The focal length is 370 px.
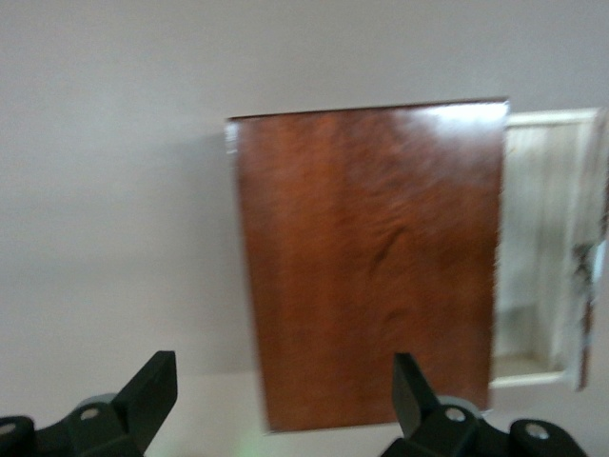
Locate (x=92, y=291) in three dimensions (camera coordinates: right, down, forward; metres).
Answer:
(-0.346, 0.095, 0.590)

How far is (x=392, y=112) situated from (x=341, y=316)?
8.10 inches

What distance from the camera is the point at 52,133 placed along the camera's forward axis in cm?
53.2

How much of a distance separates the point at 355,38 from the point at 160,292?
1.590ft

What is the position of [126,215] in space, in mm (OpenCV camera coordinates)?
(-278, -26, 563)

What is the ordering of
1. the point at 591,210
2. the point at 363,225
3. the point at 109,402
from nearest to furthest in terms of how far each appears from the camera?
1. the point at 109,402
2. the point at 363,225
3. the point at 591,210

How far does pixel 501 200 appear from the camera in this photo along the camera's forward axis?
0.36 meters

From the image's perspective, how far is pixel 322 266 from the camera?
0.37 meters

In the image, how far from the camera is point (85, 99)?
522 mm

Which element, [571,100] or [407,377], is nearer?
[407,377]

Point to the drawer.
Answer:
[542,247]

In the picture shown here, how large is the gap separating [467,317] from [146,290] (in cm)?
47.5

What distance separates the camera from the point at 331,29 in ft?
1.67

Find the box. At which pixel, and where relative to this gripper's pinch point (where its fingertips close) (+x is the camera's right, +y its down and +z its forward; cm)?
(372, 258), offset (7.5, -3.7, 20.3)

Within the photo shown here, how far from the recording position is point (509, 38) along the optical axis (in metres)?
0.52

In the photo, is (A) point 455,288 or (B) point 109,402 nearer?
(B) point 109,402

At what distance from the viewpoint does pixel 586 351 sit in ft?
1.41

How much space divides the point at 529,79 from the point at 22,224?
0.79m

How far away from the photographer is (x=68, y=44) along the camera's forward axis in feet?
1.66
